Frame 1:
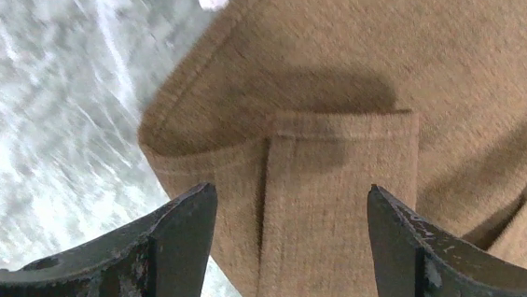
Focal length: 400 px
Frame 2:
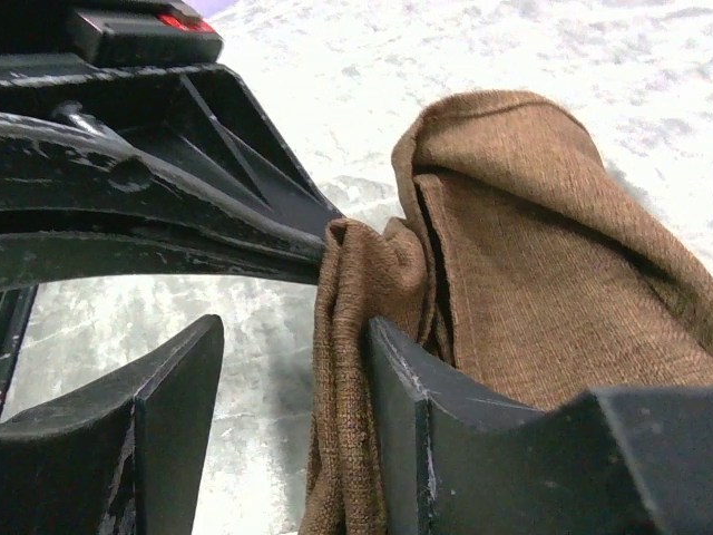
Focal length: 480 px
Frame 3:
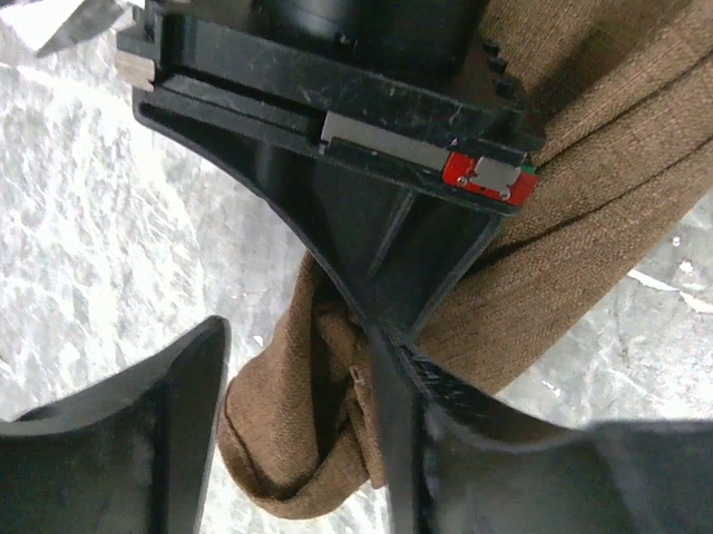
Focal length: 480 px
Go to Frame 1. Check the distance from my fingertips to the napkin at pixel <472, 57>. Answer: 0.126m.
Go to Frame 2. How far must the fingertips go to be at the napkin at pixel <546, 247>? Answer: 0.085m.
